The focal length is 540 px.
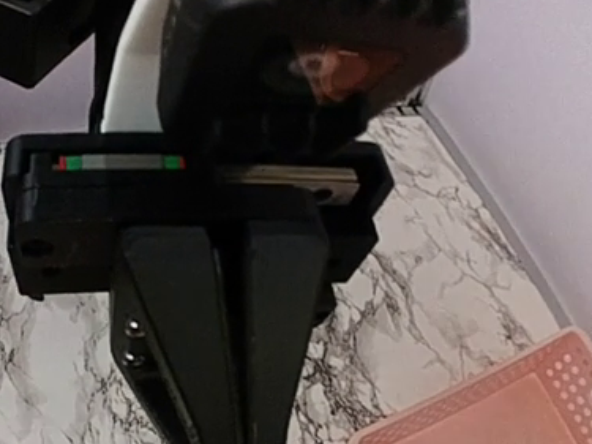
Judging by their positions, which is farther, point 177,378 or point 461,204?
point 461,204

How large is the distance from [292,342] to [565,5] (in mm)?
644

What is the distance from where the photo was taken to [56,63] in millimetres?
184

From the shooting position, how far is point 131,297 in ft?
0.364

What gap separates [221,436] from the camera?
4.17 inches

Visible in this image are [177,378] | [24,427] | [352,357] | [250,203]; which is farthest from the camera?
[352,357]

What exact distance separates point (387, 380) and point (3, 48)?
0.447m

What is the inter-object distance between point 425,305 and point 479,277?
93 millimetres

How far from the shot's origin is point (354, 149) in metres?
0.146

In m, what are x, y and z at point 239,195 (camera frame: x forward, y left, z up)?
(0.127, 0.013, 0.006)

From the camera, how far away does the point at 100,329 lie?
47.7 centimetres

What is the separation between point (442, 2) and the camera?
7.0 cm

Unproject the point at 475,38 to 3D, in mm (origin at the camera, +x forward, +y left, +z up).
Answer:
(742, -266, 267)

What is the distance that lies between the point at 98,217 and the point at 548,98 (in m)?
0.662

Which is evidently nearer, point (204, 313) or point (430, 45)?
point (430, 45)

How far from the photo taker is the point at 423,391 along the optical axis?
509 mm

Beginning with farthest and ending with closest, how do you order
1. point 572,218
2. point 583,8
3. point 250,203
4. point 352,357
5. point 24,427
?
point 572,218, point 583,8, point 352,357, point 24,427, point 250,203

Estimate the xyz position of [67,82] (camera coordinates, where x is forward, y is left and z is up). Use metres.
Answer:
(0.641, 0.288, 0.183)

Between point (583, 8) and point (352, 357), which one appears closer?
point (352, 357)

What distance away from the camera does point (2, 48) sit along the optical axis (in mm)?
170

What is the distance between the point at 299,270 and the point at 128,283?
0.038m

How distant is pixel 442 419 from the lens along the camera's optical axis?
485 mm

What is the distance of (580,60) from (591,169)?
0.130m
